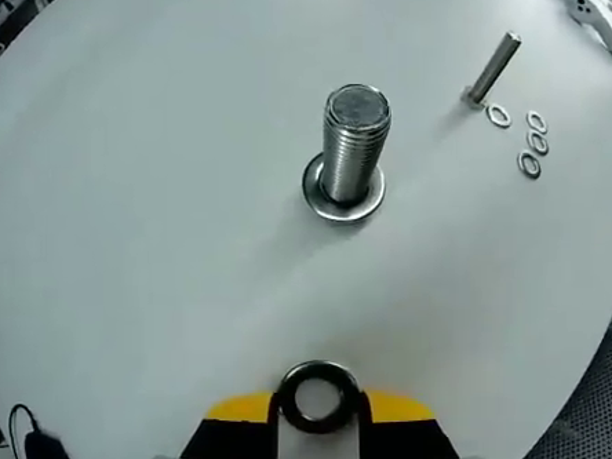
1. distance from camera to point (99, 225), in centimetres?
14.3 centimetres
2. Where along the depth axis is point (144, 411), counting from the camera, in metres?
0.115 metres
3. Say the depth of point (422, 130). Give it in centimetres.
14.8 centimetres
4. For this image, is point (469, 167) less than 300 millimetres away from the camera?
Yes
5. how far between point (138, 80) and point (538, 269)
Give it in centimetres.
29.2 centimetres
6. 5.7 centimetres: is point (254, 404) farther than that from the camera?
Yes
